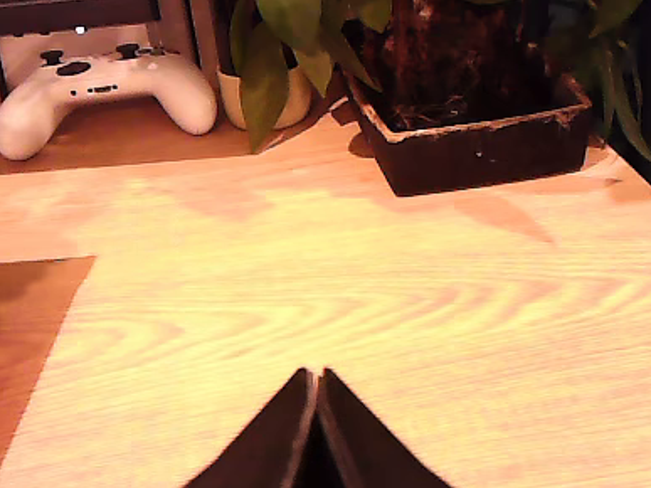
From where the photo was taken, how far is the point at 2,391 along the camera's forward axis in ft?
1.125

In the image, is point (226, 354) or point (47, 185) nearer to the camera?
point (226, 354)

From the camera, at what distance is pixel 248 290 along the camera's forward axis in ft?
1.281

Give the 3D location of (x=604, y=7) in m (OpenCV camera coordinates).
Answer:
(0.144, -0.123, 0.399)

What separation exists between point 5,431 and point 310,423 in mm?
256

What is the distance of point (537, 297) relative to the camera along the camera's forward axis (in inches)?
14.46

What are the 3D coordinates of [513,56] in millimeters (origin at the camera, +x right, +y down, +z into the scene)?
(124, -124, 506)

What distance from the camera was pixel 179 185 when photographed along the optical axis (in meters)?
0.494

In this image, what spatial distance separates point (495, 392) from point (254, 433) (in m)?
0.230

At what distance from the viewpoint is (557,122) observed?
438 millimetres

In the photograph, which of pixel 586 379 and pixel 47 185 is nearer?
pixel 586 379

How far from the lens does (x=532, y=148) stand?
447mm

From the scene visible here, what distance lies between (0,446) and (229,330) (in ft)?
0.359

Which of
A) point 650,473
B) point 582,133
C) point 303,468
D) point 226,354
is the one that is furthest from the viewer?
point 582,133

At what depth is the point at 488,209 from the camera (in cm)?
43.8

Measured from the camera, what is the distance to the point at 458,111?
19.94 inches

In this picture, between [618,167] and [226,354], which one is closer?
[226,354]

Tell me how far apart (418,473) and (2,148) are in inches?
20.27

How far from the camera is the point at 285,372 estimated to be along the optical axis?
0.337m

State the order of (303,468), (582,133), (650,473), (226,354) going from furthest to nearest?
(582,133), (226,354), (650,473), (303,468)

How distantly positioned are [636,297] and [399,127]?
188 millimetres

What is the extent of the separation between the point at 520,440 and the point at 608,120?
25.7cm

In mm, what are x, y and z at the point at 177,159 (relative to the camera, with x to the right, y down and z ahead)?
(-103, -59, 528)
